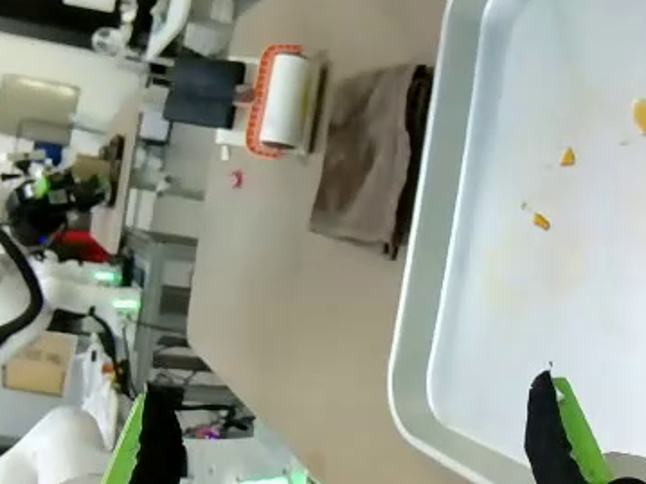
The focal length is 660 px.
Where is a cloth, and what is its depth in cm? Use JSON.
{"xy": [375, 135], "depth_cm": 60.1}
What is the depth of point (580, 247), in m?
0.36
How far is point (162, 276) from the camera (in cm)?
252.2
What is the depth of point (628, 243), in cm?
33.2
